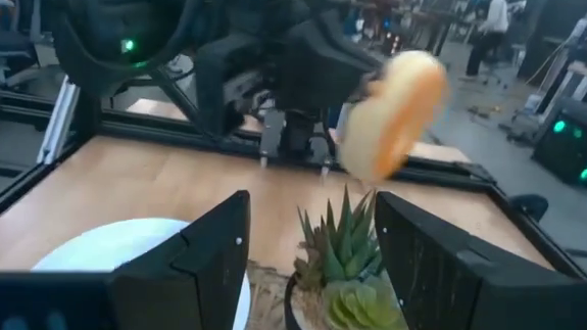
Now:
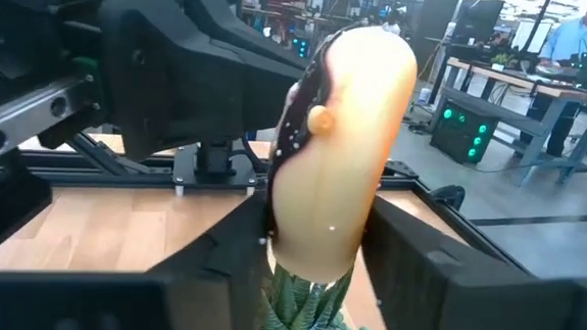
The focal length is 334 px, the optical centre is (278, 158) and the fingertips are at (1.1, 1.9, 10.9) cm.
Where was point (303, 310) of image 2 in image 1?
[357, 255]
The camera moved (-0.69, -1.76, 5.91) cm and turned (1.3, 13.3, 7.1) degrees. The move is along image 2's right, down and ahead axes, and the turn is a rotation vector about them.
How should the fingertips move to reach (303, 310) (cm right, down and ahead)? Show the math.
In image 1: (357, 255)
Lens distortion: small
With the camera's turn undone = (357, 255) rotated by (-1.3, -13.3, -7.1) degrees = (290, 255)
Parallax in y = 255 − 310 = -55 px
Pixels from centre = 255 − 158 = 97 px
Depth = (focal length × move down − pixels from centre × move ahead) / parallax = (334 × (-1.76) − 97 × 5.91) / (-55) = (-587.84 − 573.27) / (-55) = -1161.11 / (-55) = 21.1 cm
Right of the camera = (x − centre x) × depth / focal length = (303 − 278) × 21.1 / 334 = 1.6 cm
Down from the camera = (y − centre y) × depth / focal length = (310 − 158) × 21.1 / 334 = 9.6 cm
Offset = (right, down, depth) − fingertips = (1.6, 9.6, 21.1) − (1.1, 1.9, 10.9) = (0.5, 7.7, 10.2) cm
Between the fingers? no
